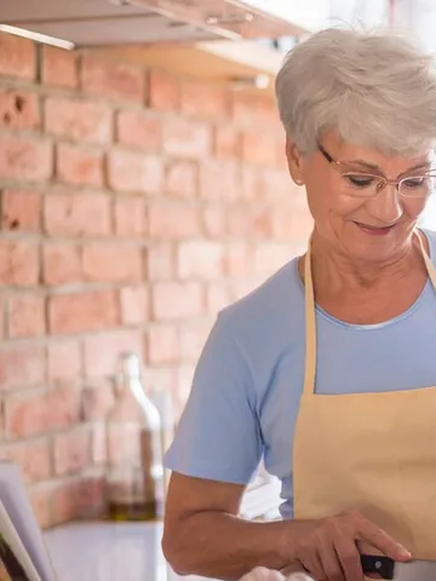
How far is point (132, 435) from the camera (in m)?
2.357
